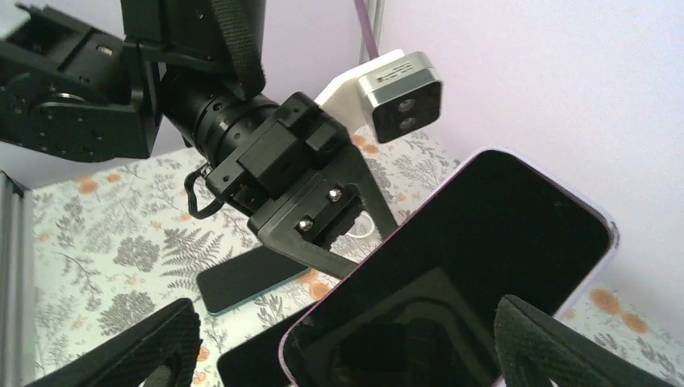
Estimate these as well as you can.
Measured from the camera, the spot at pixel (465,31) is 0.583 m away.
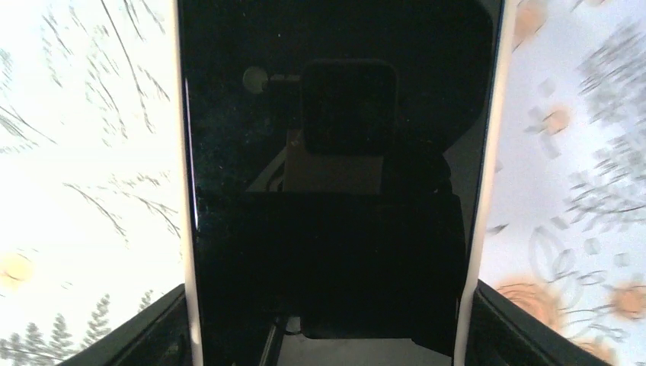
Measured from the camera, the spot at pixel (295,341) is 0.084 m away.
